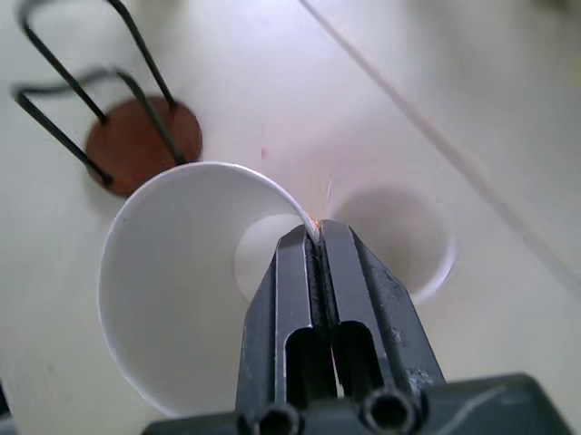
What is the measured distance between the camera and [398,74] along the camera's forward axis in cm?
33.9

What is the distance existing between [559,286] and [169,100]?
352mm

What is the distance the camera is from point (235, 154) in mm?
305

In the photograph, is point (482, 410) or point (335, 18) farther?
point (335, 18)

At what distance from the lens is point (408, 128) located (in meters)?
0.319

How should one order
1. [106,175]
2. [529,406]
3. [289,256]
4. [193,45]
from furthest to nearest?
1. [193,45]
2. [106,175]
3. [289,256]
4. [529,406]

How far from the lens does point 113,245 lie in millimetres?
99

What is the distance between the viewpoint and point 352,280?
0.070 metres

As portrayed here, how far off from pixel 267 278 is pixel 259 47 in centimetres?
32.4

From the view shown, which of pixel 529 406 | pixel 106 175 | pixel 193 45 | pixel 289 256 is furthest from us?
pixel 193 45

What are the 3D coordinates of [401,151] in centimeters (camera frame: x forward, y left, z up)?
(31.0, -10.0, 5.7)

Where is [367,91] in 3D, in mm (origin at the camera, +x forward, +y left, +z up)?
(331, -75, 116)

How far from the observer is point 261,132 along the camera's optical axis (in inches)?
12.33

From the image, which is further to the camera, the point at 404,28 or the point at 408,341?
the point at 404,28

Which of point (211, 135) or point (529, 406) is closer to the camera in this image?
point (529, 406)

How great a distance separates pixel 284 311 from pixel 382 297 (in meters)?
0.018

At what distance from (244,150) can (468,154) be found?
0.195m

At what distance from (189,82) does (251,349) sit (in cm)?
31.5

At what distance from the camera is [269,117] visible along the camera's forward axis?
1.046ft

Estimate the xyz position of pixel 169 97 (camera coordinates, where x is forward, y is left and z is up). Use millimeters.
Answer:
(310, 102, 104)

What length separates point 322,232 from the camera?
86 millimetres

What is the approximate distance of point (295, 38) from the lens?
1.153 feet

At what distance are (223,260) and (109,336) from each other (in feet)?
0.211
